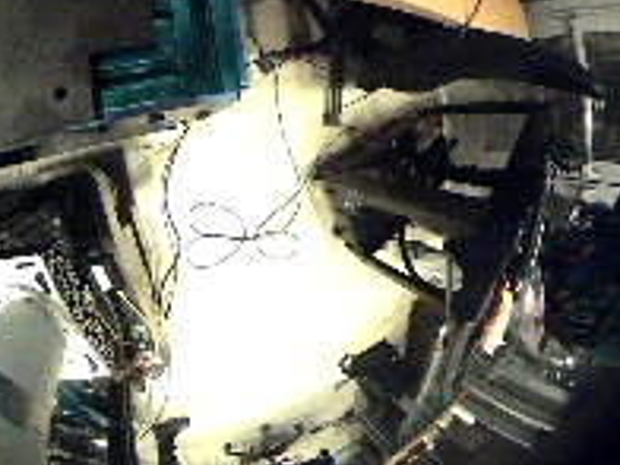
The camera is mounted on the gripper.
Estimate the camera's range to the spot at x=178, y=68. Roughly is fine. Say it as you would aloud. One hundred twenty-six millimetres.
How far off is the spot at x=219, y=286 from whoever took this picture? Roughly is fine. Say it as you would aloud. One thousand sixty-three millimetres.
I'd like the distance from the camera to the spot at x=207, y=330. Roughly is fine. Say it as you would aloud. One thousand one hundred eleven millimetres.
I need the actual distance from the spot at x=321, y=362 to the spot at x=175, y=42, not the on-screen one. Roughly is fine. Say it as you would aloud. One thousand eight hundred fifty-nine millimetres.
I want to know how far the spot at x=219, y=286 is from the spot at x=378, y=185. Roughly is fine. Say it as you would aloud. Eight hundred four millimetres.
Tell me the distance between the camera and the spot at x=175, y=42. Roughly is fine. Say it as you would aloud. One hundred sixteen millimetres.
